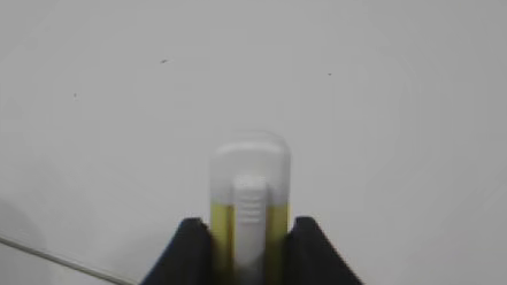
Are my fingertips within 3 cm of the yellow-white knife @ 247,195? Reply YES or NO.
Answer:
YES.
